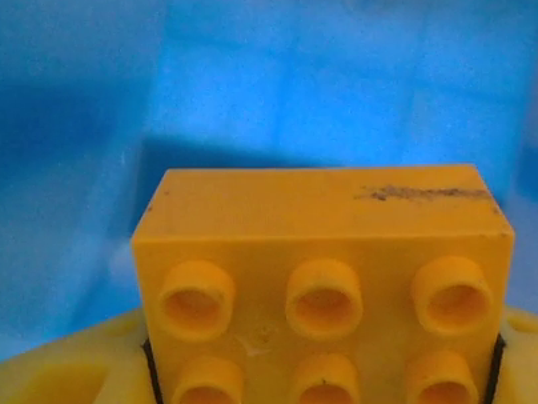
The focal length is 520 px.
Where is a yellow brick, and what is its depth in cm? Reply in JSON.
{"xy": [324, 294], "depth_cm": 6.7}
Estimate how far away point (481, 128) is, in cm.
17.8
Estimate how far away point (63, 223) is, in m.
0.115
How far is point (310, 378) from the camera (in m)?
0.069
